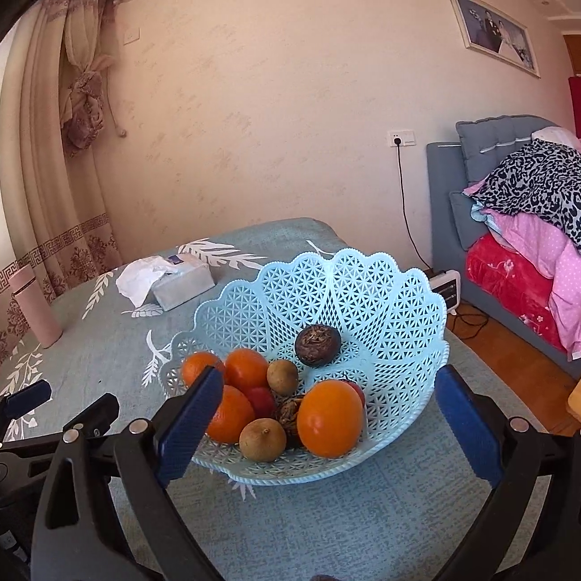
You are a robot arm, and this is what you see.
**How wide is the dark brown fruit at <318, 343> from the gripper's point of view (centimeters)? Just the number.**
3.8

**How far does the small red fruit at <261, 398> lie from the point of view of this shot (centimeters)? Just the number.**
17.6

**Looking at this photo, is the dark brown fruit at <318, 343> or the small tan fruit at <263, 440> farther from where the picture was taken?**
dark brown fruit

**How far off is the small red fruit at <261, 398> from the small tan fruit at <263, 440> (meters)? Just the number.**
0.045

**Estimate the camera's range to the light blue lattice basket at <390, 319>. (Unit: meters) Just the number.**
0.225

